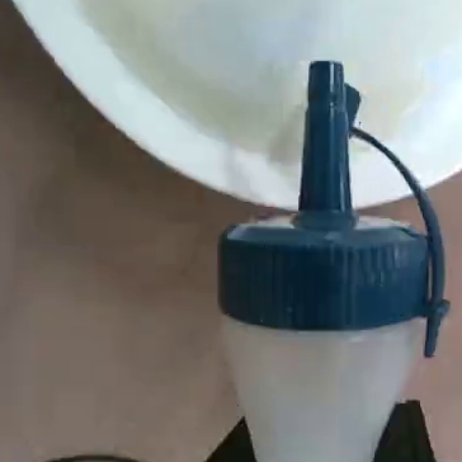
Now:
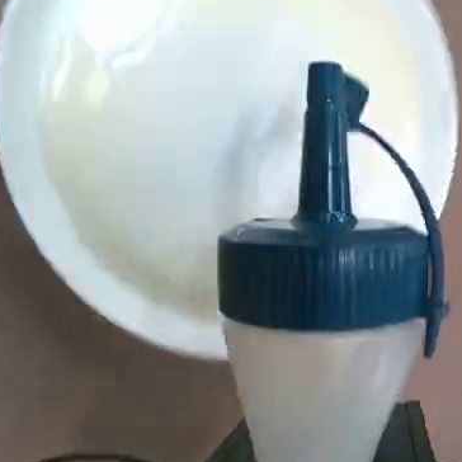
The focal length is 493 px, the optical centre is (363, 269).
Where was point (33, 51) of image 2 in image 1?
out of view
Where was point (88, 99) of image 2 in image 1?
out of view
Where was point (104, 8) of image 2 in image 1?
out of view
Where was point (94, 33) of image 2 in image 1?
out of view
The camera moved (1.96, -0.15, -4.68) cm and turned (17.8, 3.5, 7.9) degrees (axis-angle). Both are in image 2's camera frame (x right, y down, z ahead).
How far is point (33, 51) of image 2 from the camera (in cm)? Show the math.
Same point in image 1: out of view, so can't triangulate
Depth ≈ 15.1 cm
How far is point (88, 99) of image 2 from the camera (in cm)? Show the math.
Same point in image 1: out of view, so can't triangulate
Depth ≈ 16.5 cm
